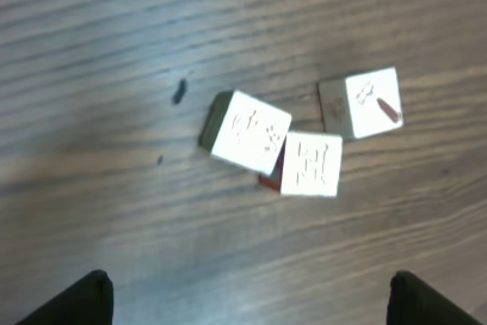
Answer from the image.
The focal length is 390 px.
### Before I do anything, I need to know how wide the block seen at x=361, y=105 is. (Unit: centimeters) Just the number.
3.9

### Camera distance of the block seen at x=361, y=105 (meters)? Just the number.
0.188

